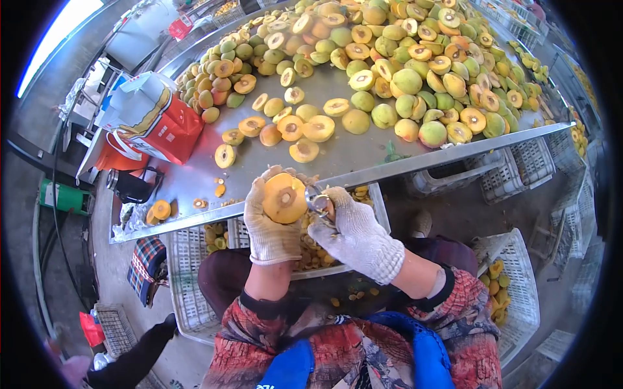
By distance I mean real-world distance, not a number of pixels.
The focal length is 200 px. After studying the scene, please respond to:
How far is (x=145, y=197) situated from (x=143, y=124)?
1.012ft

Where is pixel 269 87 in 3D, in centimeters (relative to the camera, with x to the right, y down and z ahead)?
(-11.4, -32.4, 54.1)

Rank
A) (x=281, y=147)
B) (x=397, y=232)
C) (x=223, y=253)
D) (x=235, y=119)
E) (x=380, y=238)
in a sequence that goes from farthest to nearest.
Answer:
1. (x=397, y=232)
2. (x=235, y=119)
3. (x=281, y=147)
4. (x=223, y=253)
5. (x=380, y=238)

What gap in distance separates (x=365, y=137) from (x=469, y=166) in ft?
1.97

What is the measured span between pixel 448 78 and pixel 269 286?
0.54 m

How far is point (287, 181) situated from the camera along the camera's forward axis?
0.27m

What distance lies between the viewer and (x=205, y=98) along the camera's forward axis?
52.8 cm

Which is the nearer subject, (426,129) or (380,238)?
(380,238)

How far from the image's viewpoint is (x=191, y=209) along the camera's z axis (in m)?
0.50

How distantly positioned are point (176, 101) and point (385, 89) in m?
0.55

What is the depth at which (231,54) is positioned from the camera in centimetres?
50.0

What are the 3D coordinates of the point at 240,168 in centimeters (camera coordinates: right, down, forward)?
(-16.8, -6.1, 48.4)

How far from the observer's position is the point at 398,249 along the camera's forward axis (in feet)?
0.72

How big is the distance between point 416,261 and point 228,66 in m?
0.67

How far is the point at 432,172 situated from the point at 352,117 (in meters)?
0.55

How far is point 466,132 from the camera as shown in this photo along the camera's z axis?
0.32 meters

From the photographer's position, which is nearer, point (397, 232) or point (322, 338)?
point (322, 338)

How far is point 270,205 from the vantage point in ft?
0.87

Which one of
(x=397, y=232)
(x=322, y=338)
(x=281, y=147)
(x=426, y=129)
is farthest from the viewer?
(x=397, y=232)

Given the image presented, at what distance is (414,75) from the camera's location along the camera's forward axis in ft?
1.10

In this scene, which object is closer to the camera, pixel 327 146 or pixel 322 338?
pixel 322 338

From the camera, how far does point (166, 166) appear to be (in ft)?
1.93

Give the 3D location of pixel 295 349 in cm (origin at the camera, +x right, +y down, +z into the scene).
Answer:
(-1.7, 23.0, 22.5)
